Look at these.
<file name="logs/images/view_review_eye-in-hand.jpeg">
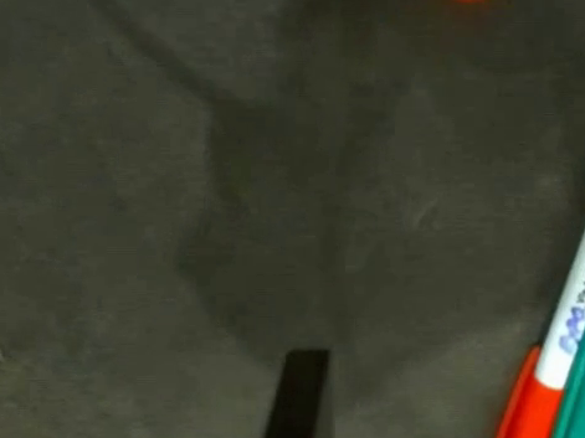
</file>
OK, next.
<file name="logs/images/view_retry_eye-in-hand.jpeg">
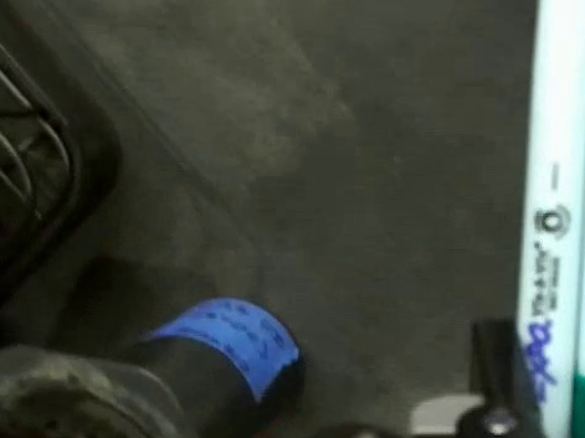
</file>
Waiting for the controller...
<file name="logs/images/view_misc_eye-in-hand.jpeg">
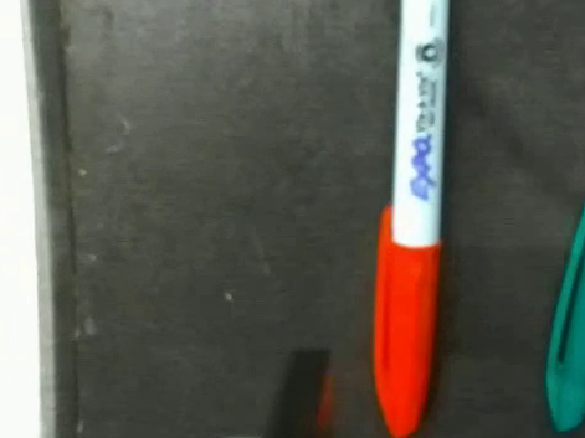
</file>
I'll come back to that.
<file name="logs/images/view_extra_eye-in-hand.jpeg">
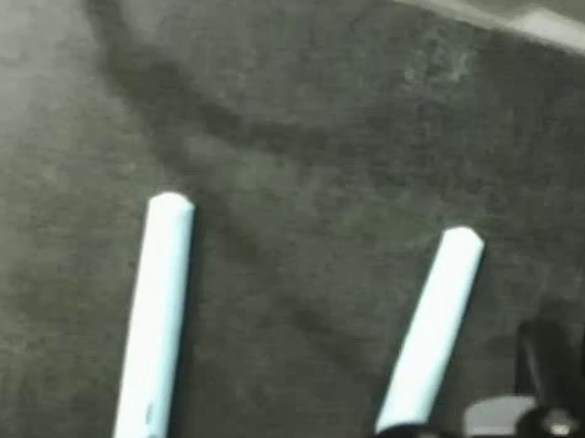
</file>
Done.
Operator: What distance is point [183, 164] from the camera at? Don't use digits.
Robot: Eighteen centimetres.
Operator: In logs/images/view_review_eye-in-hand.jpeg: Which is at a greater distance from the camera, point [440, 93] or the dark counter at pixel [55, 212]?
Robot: The dark counter at pixel [55, 212].
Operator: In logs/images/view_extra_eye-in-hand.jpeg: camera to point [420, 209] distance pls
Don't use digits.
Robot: Eighteen centimetres.
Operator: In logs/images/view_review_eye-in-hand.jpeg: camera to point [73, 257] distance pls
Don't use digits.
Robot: Thirty centimetres.
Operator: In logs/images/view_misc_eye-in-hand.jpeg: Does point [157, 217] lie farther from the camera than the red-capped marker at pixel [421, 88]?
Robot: Yes.
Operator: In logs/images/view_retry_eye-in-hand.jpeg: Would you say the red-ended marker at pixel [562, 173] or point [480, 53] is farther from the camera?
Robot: Point [480, 53].
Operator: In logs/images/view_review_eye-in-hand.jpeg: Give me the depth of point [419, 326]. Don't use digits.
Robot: Twenty-six centimetres.
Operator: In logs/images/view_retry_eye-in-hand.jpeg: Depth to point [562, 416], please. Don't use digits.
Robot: Fifteen centimetres.
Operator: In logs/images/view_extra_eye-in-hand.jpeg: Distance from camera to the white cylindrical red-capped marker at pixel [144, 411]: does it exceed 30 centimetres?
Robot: No.
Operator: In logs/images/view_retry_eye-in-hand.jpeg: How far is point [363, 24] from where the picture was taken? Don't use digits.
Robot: Thirty-five centimetres.
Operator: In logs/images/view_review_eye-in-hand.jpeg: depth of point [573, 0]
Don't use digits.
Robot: Twenty-three centimetres.
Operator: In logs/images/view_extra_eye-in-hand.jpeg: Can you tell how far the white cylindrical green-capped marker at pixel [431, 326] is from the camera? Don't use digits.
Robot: Seventeen centimetres.
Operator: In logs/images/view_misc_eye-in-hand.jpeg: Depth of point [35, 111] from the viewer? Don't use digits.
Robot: Twenty-two centimetres.
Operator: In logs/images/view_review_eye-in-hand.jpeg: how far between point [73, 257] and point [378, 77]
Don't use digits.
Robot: Eleven centimetres.
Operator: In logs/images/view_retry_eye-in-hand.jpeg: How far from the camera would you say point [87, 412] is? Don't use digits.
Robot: Twenty-eight centimetres.
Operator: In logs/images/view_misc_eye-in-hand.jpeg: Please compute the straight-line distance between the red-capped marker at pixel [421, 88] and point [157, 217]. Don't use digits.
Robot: Seven centimetres.
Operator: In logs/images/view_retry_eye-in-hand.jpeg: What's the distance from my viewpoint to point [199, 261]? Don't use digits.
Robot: Forty centimetres.
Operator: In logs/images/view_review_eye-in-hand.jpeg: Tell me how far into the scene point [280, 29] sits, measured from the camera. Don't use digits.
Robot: Twenty-five centimetres.
